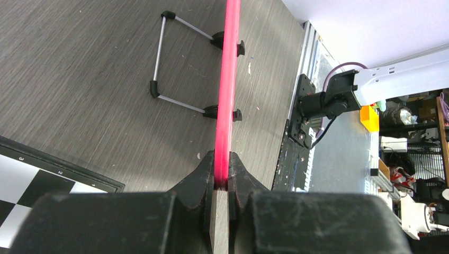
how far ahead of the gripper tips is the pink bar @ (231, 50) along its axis 1.3 cm or so.
